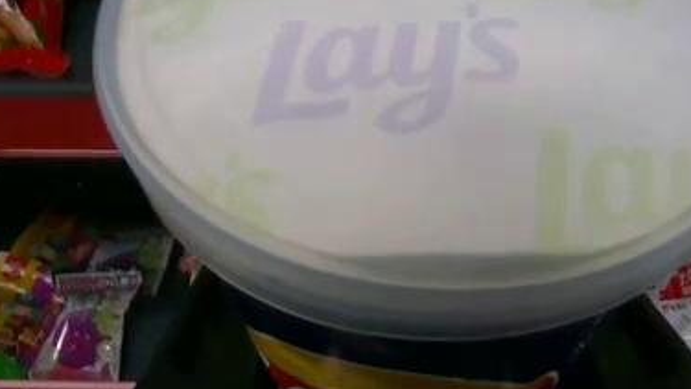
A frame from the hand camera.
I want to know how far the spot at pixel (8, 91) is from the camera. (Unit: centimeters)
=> 40.6 cm or so.
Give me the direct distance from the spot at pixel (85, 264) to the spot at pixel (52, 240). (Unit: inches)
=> Approximately 2.7 in.
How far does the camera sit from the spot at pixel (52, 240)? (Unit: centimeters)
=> Somewhere near 83.6 cm.
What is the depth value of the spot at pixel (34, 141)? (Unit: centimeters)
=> About 41.0 cm from the camera.
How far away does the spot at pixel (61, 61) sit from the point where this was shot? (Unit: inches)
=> 16.5 in or so.
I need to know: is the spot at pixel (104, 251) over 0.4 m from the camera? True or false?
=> true
